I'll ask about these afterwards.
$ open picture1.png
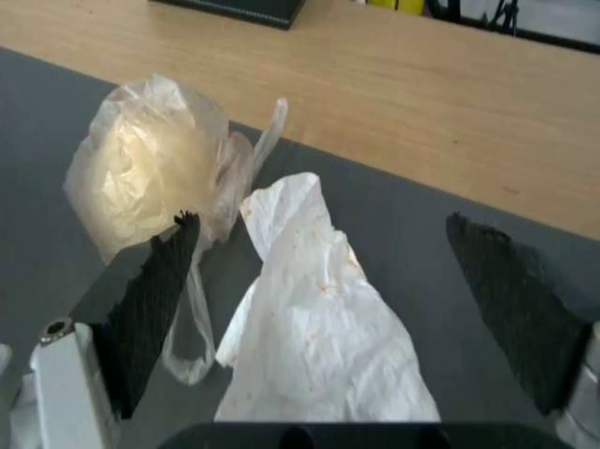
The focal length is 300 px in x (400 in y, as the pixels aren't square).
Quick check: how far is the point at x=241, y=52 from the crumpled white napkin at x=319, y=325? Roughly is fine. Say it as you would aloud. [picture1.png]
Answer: ten inches
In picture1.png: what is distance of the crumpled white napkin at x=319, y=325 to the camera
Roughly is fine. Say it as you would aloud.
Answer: six inches
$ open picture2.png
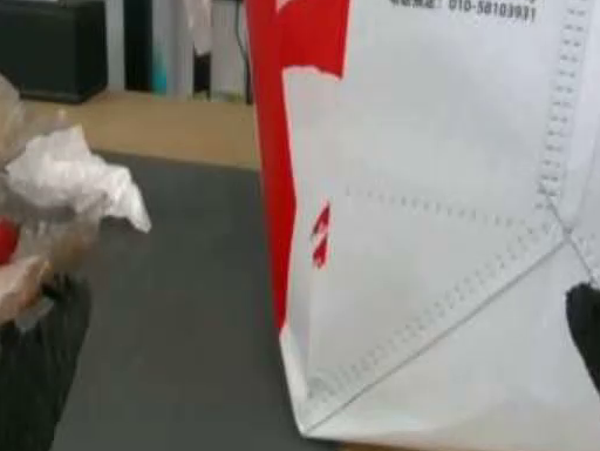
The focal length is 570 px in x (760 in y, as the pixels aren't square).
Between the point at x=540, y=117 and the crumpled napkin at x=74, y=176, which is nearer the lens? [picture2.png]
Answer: the point at x=540, y=117
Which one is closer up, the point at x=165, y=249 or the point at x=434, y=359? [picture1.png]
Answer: the point at x=165, y=249
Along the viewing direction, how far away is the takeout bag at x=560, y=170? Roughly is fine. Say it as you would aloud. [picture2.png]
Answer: nine inches
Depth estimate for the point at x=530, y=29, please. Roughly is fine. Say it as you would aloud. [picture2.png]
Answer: nine inches
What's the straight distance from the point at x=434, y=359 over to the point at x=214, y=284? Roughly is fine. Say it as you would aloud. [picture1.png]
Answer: five inches
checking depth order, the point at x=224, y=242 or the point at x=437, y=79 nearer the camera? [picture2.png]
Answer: the point at x=437, y=79
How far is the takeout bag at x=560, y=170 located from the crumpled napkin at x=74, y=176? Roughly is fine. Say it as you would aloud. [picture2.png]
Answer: fifteen inches
